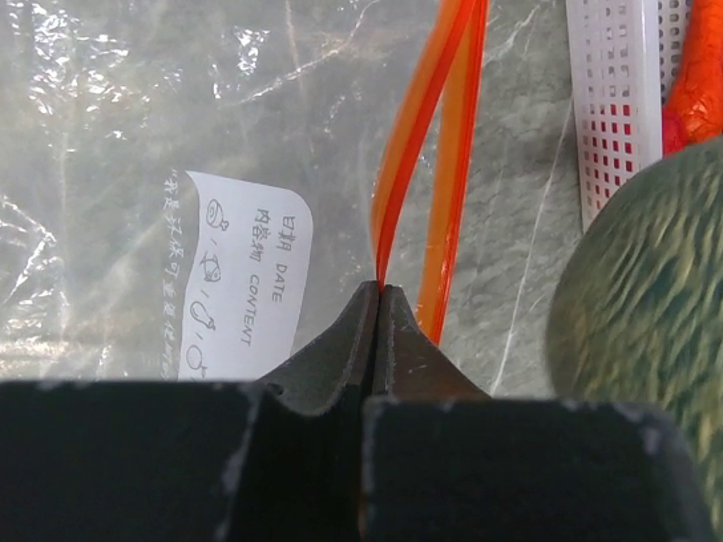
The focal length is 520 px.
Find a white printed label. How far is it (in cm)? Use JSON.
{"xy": [241, 278], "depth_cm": 30.1}
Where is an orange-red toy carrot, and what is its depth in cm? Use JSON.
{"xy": [702, 60], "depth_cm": 34.6}
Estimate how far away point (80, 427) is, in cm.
3.2
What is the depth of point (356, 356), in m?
0.091
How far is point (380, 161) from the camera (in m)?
0.318
